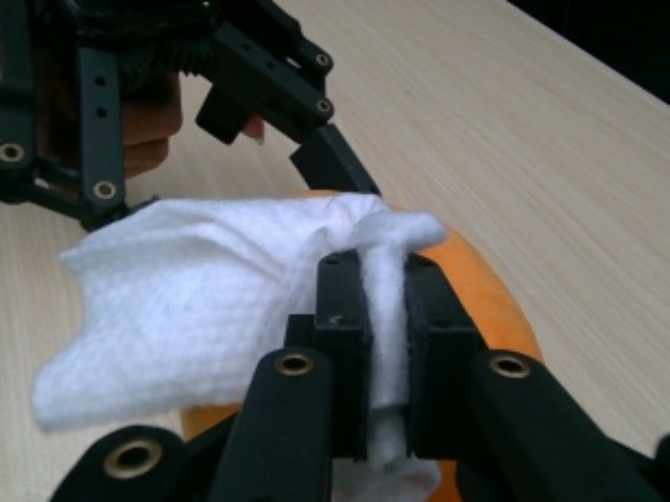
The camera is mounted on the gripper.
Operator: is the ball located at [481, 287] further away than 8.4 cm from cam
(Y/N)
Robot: Y
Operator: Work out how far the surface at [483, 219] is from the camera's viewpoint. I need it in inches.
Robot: 12.5 in
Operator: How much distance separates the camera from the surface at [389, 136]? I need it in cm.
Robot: 36.6 cm
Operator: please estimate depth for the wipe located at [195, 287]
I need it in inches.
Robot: 3.7 in
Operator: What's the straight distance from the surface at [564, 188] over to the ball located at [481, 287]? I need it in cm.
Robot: 27.2 cm
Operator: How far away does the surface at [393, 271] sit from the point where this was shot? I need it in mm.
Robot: 94 mm
